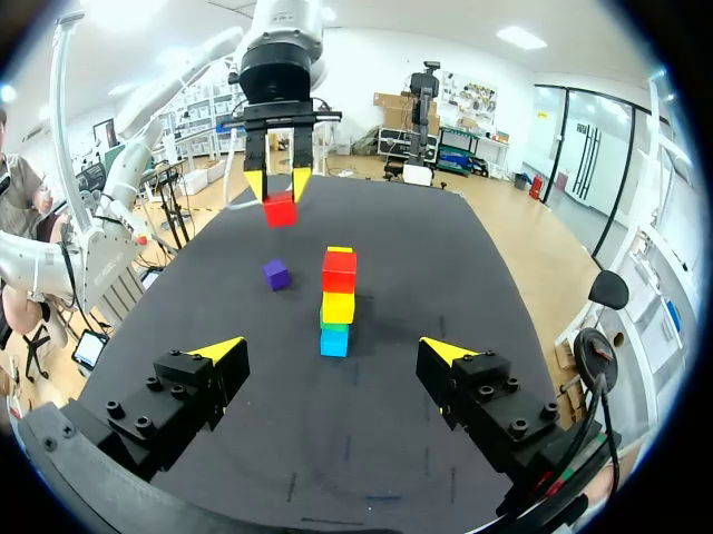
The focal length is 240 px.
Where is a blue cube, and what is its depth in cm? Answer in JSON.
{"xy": [335, 342], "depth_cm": 25.5}
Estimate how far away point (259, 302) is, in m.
0.33
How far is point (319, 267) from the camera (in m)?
0.39
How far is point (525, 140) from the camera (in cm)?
303.4
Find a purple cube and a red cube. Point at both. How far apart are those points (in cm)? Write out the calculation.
Purple cube: pixel (275, 273), depth: about 33.4 cm
Red cube: pixel (281, 208), depth: about 23.0 cm
Difference in the image plane: about 8.0 cm
Depth difference = 33.4 - 23.0 = 10.4 cm
Straight-line distance = sqrt(difference in the image plane^2 + depth difference^2) = sqrt(8.0^2 + 10.4^2) = 13.1 cm
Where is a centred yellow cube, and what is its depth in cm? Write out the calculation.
Location: (338, 305)
Edges: (322, 307), (353, 309)
Apparent size = sqrt((353 - 322)^2 + (309 - 307)^2) = 31 px
Physical size: about 3.0 cm
Distance = focal length * physical size / apparent size = 240 * 3.0 / 31 = 23.2 cm
